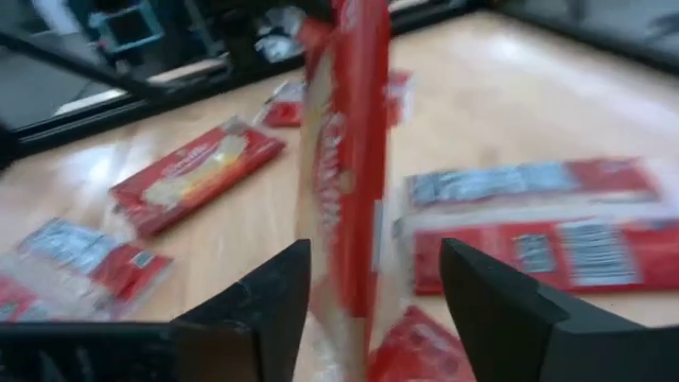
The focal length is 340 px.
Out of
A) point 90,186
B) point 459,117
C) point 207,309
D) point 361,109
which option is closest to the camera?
point 207,309

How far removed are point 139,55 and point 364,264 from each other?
99.31 inches

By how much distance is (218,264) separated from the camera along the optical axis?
24.9 centimetres

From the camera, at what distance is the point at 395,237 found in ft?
0.775

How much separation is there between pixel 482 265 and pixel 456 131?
0.251 meters

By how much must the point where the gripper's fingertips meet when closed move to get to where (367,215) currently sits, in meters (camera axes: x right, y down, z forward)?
(-0.001, -0.011, 0.011)

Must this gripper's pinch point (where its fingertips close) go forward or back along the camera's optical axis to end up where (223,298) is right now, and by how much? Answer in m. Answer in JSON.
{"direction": "back", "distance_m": 0.043}

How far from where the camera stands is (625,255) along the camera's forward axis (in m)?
0.184

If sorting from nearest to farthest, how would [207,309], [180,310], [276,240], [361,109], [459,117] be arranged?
1. [207,309]
2. [361,109]
3. [180,310]
4. [276,240]
5. [459,117]

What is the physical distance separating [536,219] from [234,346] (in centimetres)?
21.1

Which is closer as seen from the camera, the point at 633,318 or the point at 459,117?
the point at 633,318

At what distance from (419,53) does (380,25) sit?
366 millimetres

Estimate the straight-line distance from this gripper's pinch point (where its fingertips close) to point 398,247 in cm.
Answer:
12.4

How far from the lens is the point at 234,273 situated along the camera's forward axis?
0.788 ft

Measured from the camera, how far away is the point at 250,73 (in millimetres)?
483

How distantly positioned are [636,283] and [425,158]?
16.0 cm

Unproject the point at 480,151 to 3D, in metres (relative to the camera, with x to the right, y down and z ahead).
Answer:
(0.115, -0.035, 0.285)

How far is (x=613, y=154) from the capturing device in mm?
252

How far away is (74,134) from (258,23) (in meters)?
0.292

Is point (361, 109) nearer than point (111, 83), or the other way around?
point (361, 109)

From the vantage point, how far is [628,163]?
24.0cm

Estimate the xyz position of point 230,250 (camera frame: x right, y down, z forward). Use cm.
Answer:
(-8.3, 4.3, 25.8)

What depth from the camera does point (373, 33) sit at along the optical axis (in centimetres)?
11.9

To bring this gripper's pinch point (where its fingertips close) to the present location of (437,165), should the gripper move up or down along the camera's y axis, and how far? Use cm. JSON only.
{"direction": "up", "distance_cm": 4.2}

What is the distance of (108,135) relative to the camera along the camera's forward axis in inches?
18.08

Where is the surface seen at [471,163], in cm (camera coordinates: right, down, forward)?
(10.5, -2.4, 27.6)

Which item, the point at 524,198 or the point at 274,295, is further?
the point at 524,198
